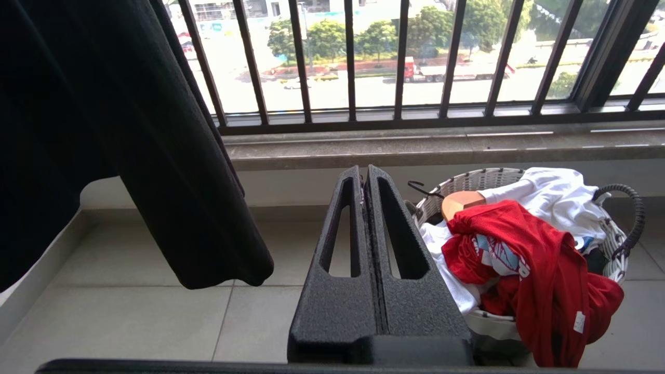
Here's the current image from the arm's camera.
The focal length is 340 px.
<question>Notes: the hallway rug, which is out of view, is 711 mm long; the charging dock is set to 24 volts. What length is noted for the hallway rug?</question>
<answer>The hallway rug is noted as 711 mm long.</answer>
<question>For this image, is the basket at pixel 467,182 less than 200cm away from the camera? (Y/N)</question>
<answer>Y</answer>
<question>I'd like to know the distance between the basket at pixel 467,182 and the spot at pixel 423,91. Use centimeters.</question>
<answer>31.6cm</answer>
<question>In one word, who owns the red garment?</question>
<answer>Unknown; the photo can't tell who owns it.</answer>
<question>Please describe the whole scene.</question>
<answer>A black gripper points across a tiled floor toward a window with dark bars. A woven basket full of red and white clothes sits on the right, and a dark curtain hangs on the left. Outside there are trees and a road with a red truck.</answer>
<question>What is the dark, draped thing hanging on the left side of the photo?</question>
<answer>A black curtain</answer>
